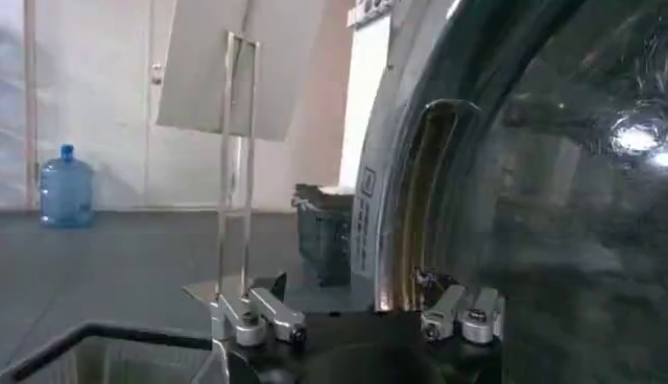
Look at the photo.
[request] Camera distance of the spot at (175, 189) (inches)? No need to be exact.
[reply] Its depth is about 125in.
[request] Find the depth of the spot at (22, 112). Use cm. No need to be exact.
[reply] Depth: 263cm.
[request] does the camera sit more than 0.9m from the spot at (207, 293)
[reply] yes
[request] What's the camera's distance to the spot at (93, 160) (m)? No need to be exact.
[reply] The spot at (93, 160) sits about 2.88m away.
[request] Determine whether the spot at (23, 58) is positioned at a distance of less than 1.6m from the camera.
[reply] no
